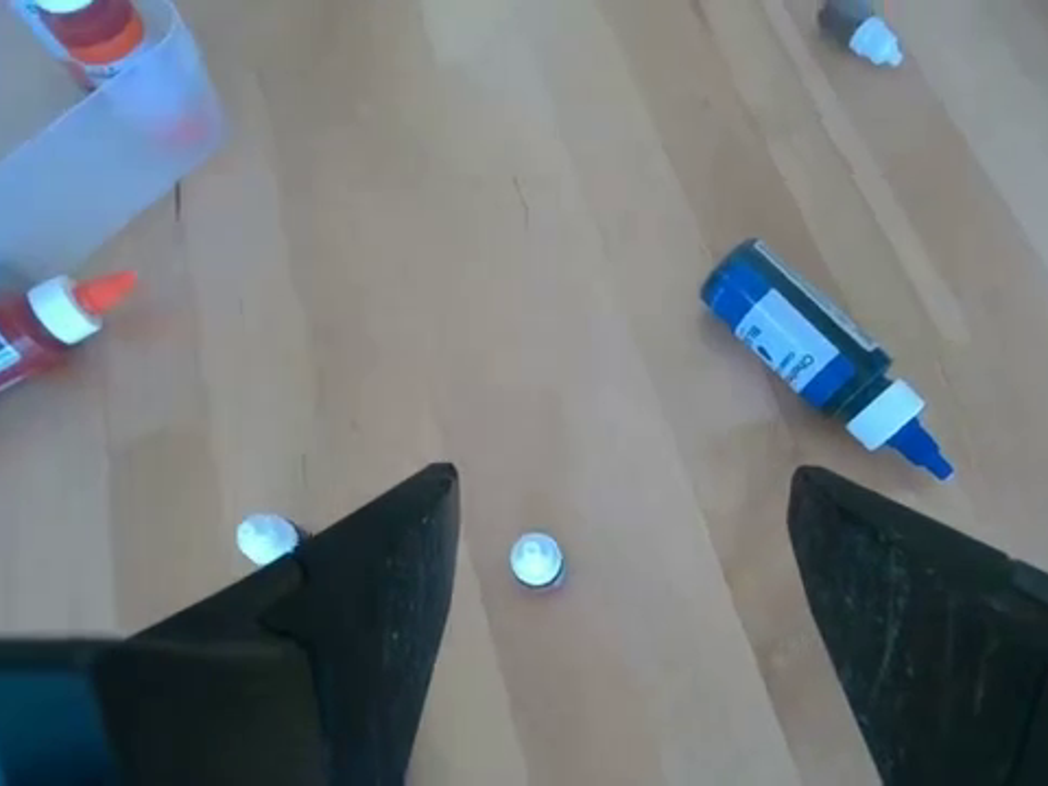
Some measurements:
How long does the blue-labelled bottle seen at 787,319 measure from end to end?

around 11.9 centimetres

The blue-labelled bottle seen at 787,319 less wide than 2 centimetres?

no

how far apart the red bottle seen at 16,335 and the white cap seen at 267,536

around 15.2 centimetres

